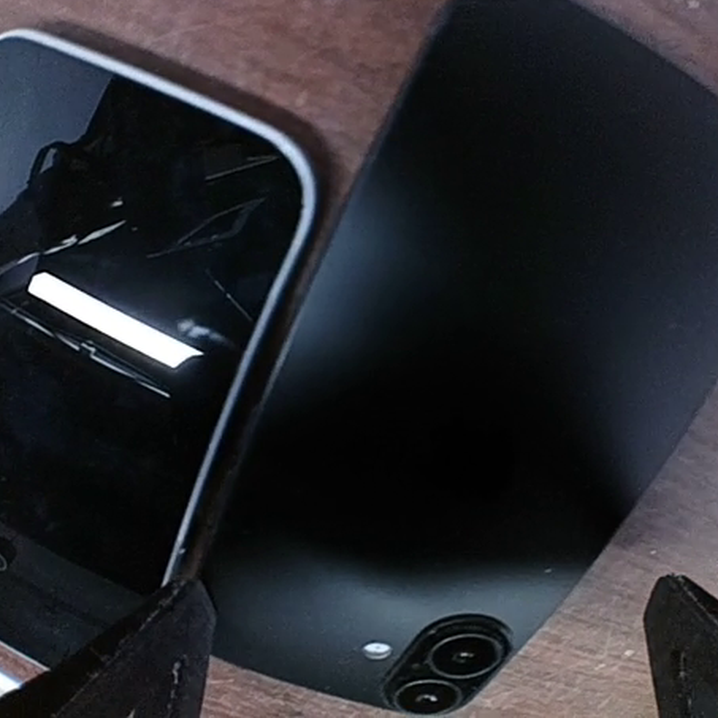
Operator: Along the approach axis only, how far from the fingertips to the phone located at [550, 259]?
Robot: 17 mm from the fingertips.
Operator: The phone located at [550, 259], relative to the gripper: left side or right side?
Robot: Right, that's it.
